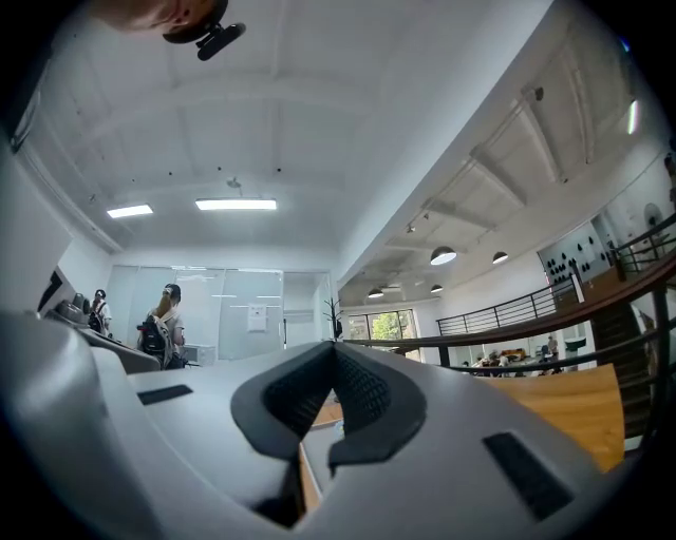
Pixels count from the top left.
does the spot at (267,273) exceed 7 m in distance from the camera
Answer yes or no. no
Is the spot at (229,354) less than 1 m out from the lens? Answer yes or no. no
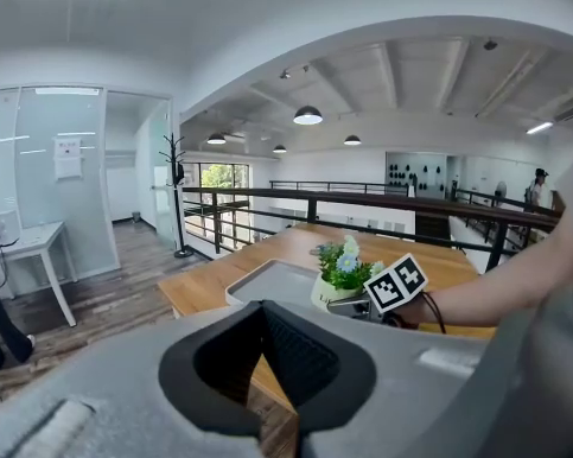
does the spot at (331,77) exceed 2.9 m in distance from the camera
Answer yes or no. yes
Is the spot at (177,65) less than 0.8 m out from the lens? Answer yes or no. no
